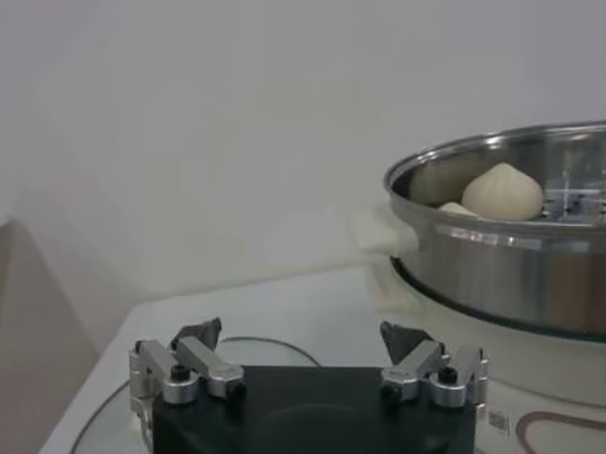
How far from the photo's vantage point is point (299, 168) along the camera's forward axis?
2.122 ft

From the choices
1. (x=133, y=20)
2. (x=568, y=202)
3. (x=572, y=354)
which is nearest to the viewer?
(x=572, y=354)

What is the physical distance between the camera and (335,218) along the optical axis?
2.220 ft

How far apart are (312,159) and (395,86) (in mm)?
162

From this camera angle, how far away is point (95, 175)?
0.644 m

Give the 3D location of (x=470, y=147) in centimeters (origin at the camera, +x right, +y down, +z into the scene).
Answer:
(18.0, -8.6, 44.3)

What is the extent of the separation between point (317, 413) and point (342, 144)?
0.537 m

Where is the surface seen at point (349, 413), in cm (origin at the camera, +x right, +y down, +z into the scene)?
(1.6, 6.3, 13.6)

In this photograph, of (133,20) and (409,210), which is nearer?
(409,210)

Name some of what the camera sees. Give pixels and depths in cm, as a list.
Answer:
- baozi (504, 193): 41.4 cm

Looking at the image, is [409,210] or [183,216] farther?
[183,216]

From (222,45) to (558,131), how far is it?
443 mm

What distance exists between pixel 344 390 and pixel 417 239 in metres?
0.182

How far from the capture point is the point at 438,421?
133 mm

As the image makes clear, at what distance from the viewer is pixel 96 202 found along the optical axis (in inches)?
25.96

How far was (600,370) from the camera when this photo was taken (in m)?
0.250

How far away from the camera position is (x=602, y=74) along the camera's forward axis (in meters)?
0.598

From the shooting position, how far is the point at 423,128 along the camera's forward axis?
2.058 feet
